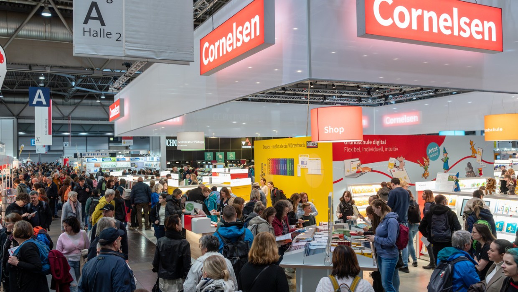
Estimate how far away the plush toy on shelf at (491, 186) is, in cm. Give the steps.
Endpoints: (491, 177), (490, 194)
Actual size ~ 34.6 cm
Size in the image = sqrt((491 - 490)**2 + (194 - 177)**2) = 17 px
Focal length ~ 390 px
Distance = focal length * actual size / size in the image = 390 * 34.6 / 17 = 793.8 cm
